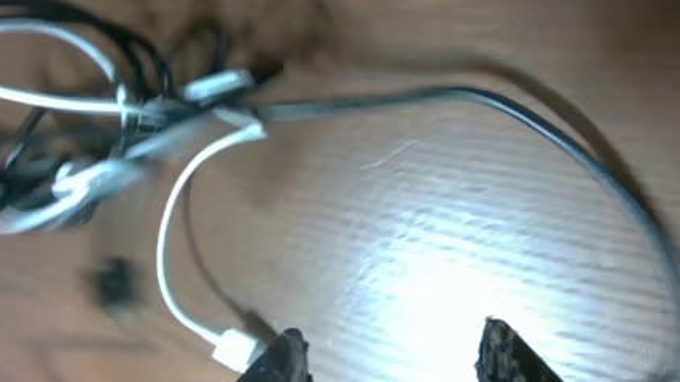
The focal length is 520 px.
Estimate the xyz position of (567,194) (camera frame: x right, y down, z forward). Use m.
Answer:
(0.073, 0.001, 0.160)

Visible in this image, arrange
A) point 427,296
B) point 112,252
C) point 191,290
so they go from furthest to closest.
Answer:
point 112,252 > point 191,290 > point 427,296

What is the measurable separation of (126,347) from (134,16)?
171 millimetres

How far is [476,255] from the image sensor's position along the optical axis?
17.9cm

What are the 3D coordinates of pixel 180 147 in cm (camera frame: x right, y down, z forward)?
(-7.0, -1.9, 23.5)

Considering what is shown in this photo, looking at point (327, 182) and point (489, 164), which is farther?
point (327, 182)

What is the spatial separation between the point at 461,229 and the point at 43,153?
0.734ft

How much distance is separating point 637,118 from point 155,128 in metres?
0.19

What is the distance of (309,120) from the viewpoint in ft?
0.66

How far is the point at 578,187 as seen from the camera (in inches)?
6.21

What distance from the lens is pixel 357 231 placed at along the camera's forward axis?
20.0 cm

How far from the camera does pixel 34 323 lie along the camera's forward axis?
0.32 meters

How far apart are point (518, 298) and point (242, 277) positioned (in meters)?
0.12

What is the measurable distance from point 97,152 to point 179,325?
0.09 m

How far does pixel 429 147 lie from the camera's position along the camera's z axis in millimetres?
179

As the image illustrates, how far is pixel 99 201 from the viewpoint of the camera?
0.882ft

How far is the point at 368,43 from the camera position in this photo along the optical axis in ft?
0.59

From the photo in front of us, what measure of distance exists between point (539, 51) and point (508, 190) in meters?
0.04

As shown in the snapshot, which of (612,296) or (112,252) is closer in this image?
(612,296)

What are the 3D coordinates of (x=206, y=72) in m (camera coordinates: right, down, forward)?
(-0.055, -0.049, 0.219)

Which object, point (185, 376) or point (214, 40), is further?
point (185, 376)

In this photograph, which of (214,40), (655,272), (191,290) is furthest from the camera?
(191,290)

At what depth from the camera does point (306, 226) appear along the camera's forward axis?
211 millimetres
